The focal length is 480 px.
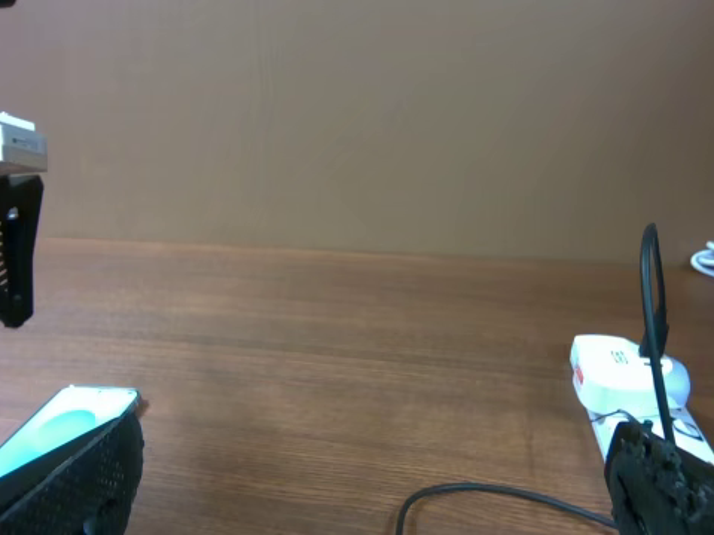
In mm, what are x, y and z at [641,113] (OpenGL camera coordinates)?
(323, 174, -529)

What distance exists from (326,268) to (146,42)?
0.346 metres

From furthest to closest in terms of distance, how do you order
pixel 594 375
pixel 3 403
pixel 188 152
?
pixel 188 152, pixel 3 403, pixel 594 375

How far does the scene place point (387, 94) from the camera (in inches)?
22.24

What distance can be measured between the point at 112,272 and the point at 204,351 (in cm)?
23.9

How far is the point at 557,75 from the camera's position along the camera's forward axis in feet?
1.727

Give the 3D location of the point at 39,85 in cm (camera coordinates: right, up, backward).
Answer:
(-40.5, 23.3, -62.7)

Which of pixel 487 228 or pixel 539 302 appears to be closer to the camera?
pixel 539 302

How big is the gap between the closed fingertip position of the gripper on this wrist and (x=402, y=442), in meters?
0.266

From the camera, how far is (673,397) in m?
0.312

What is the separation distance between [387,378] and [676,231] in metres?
0.430

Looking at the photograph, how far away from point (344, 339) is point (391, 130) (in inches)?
10.56

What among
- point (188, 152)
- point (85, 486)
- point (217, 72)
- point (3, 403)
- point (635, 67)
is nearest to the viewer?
point (85, 486)

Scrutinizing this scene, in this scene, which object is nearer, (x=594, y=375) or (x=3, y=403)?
(x=594, y=375)

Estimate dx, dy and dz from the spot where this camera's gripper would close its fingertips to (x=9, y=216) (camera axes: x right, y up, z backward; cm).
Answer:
(-18.2, 6.1, -15.9)

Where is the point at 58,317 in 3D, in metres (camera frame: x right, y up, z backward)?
(-0.311, -0.052, -0.514)

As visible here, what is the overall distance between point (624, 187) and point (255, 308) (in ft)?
1.495

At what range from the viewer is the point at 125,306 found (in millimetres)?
531

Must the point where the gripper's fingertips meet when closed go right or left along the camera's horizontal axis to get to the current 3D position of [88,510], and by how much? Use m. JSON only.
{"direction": "left", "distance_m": 0.048}

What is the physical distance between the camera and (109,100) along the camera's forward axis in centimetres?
62.1

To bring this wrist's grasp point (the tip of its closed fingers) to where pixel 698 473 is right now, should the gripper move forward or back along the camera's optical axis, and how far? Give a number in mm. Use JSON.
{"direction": "back", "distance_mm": 26}

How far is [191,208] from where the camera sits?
670 mm

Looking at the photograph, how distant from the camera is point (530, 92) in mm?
538

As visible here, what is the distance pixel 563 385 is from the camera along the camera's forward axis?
395mm

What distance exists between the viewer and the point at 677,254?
59.2cm

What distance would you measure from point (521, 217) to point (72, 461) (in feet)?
1.944
